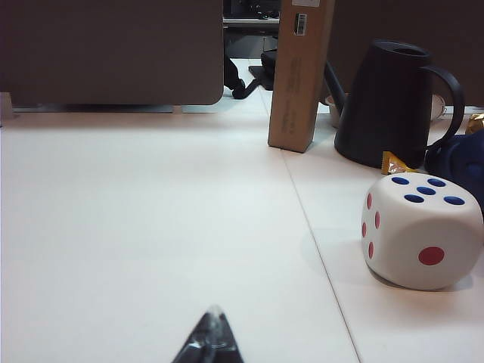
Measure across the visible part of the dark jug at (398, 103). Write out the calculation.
Actual size ≈ 18.0 cm
Endpoints: (339, 112), (462, 94)
Apparent size = √((462 - 339)² + (112 - 94)²) = 124 px
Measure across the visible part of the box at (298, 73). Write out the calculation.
Actual size ≈ 7.4 cm
Endpoints: (275, 71), (322, 76)
Apparent size = √((322 - 275)² + (76 - 71)²) = 47 px
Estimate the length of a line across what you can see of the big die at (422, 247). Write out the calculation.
Actual size ≈ 10.6 cm
Endpoints: (422, 174), (422, 289)
Apparent size = 289 - 174 = 115 px
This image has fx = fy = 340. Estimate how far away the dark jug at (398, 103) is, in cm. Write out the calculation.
Depth = focal length × actual size / apparent size = 340 × 18.0 / 124 = 49.4 cm
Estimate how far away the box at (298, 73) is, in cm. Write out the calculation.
Depth = focal length × actual size / apparent size = 340 × 7.4 / 47 = 53.5 cm
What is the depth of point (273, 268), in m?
0.329
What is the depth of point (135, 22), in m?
0.641
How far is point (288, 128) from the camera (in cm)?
57.4
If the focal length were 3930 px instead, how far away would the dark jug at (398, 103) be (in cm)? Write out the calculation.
Depth = focal length × actual size / apparent size = 3930 × 18.0 / 124 = 570.5 cm
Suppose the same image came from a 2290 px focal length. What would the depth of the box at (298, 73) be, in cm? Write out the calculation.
Depth = focal length × actual size / apparent size = 2290 × 7.4 / 47 = 360.6 cm
